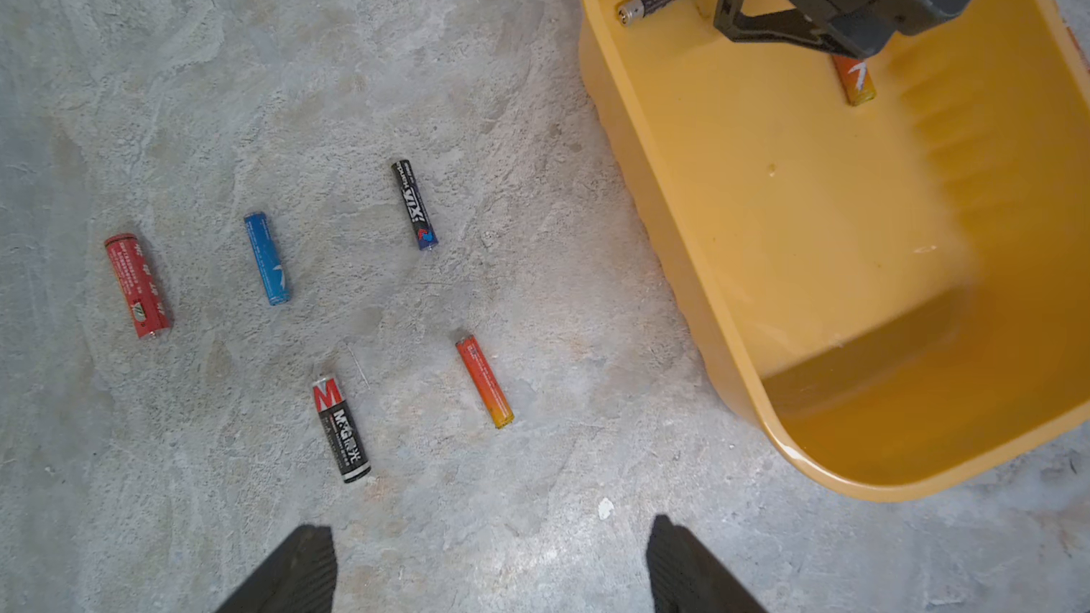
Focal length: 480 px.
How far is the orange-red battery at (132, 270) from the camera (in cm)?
21.3
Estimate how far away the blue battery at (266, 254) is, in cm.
21.7
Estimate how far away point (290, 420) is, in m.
0.232
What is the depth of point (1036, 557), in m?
0.230
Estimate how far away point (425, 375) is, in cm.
23.4
